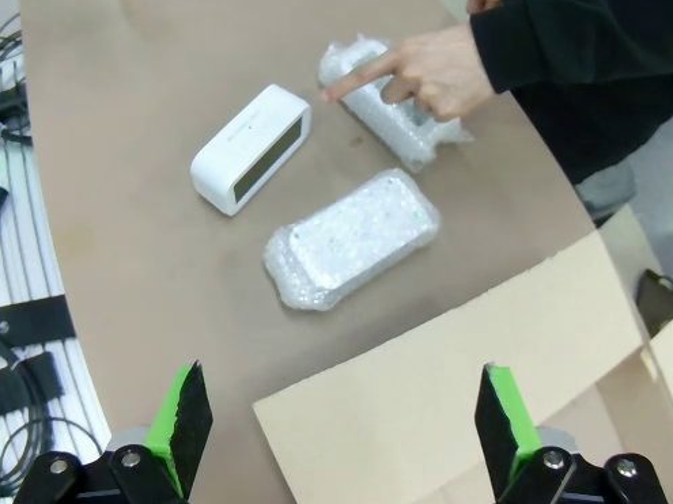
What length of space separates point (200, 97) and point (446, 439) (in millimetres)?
453

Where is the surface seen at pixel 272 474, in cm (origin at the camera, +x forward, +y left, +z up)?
(42.5, 5.8, -20.8)

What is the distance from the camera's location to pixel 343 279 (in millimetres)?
444

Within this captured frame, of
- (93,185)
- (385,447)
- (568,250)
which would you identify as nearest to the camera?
(385,447)

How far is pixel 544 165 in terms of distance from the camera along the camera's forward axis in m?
0.59

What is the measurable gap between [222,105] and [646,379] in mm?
551

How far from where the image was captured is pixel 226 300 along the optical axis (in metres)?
0.47

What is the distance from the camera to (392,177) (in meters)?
0.49

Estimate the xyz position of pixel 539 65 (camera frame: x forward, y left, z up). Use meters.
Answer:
(0.407, -0.188, 0.169)

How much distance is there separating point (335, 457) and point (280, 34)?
0.51 meters

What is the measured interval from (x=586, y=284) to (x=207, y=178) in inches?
14.17

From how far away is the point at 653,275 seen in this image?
1532 millimetres

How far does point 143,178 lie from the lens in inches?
19.87

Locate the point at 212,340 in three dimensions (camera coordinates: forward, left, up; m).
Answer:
(0.460, 0.118, -0.086)

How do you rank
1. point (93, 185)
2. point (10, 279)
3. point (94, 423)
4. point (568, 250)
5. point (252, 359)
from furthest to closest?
point (10, 279) → point (94, 423) → point (93, 185) → point (252, 359) → point (568, 250)

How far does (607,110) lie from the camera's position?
60.3cm

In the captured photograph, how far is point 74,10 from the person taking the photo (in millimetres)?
574

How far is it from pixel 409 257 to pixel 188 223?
0.23 m

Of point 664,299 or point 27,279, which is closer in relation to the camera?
point 27,279

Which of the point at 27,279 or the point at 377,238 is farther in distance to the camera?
the point at 27,279

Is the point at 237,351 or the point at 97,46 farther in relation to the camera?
the point at 97,46

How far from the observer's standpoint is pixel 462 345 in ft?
1.20

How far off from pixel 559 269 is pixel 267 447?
0.31 meters
